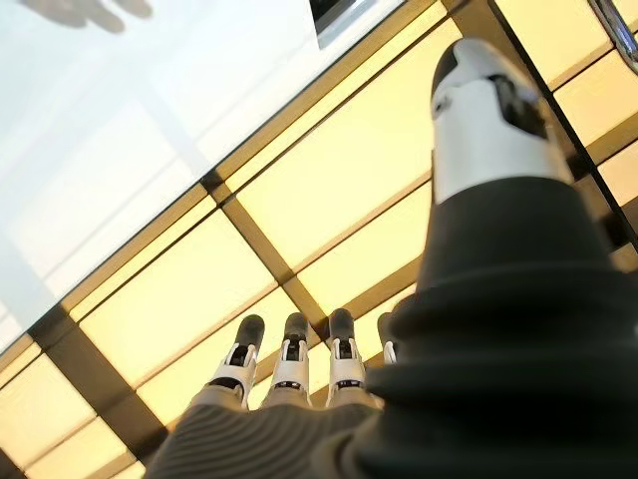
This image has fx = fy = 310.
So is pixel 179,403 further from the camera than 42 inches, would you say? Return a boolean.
False
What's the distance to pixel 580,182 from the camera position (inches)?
~23.6 inches.
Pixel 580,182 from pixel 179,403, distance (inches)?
~40.6 inches.
